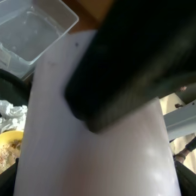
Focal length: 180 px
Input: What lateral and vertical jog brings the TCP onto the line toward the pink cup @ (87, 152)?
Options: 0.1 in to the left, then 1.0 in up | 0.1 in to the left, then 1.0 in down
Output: 0.1 in to the left, then 1.0 in up
